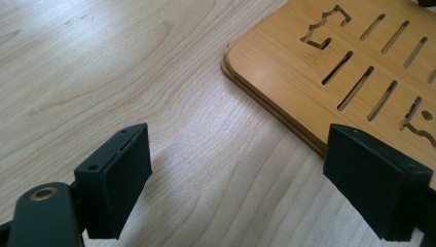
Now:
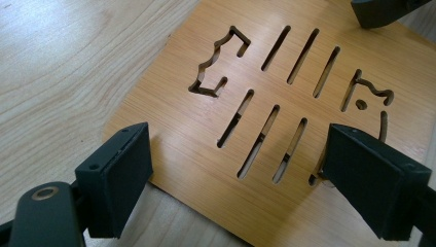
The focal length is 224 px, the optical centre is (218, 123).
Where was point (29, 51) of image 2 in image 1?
[102, 58]
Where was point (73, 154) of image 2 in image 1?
hidden
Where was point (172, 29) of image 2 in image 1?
[227, 38]
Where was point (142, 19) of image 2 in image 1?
[200, 28]
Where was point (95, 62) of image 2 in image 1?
[158, 68]
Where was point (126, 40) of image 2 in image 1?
[186, 49]
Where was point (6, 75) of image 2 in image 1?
[84, 79]
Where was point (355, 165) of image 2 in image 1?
on the gripper
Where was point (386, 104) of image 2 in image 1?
out of view
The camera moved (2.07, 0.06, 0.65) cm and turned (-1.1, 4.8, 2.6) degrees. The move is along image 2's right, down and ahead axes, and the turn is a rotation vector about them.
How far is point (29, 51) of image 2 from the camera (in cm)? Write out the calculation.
In image 1: (102, 58)
Lens distortion: small
Corrected for the turn = (102, 58) rotated by (1.1, -4.8, -2.6) degrees = (73, 56)
Disparity in x = 73 - 29 = 44 px
Pixels from centre = 73 - 218 = -145 px
Depth = (focal length * move right - pixels from centre * move ahead) / disparity = (224 * 2.07 - (-145) * 0.65) / 44 = (463.68 - (-94.25)) / 44 = 557.93 / 44 = 12.7 cm
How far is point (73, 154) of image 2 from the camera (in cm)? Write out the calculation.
In image 1: hidden, so can't triangulate
Depth: about 10.4 cm
